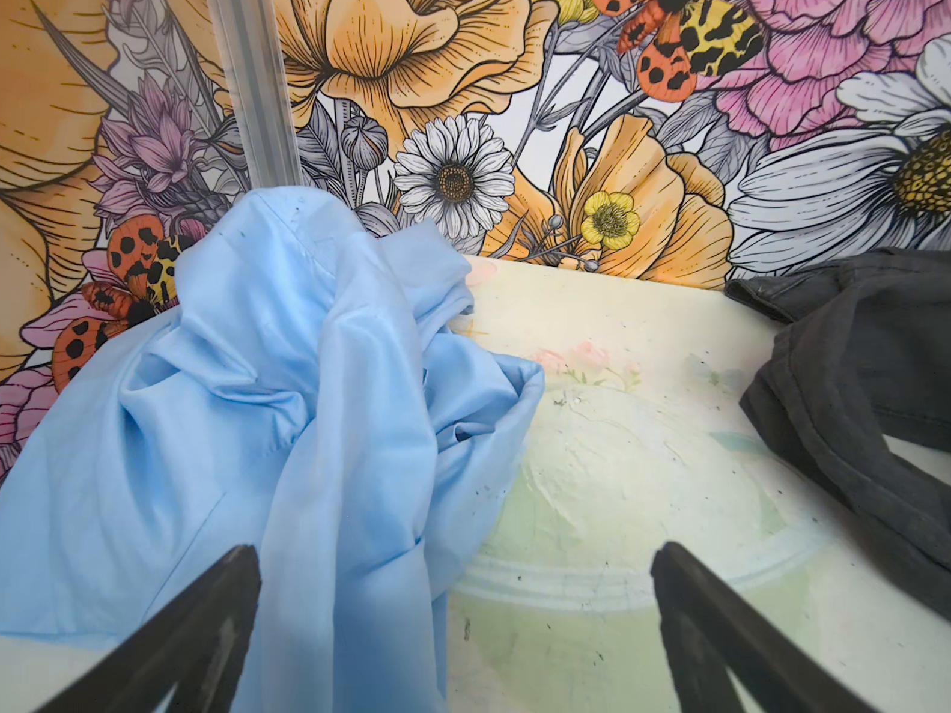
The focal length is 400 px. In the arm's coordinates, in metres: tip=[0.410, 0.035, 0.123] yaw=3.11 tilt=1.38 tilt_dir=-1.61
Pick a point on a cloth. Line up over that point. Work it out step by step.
Cloth: at (270, 397)
Spot straight below the gripper: (445, 662)
Offset right in the image ≈ -0.079 m
Offset up in the image ≈ 0.082 m
Image right, in the arm's axes = (cos(yaw), sin(yaw)) = (cos(3.11), sin(3.11)) = (-1.000, 0.032)
Image up, in the arm's axes = (-sin(yaw), cos(yaw)) = (-0.032, -1.000)
Move = offset right · image right + offset up · image up = -0.079 · (-1.000, 0.032) + 0.082 · (-0.032, -1.000) = (0.076, -0.085) m
Target = tip + move = (0.410, 0.035) + (0.076, -0.085) = (0.486, -0.050) m
Length of the move = √(0.076² + (-0.085)²) = 0.114 m
Lined up to begin with (within 0.02 m)? 0.114 ≥ 0.02, so no
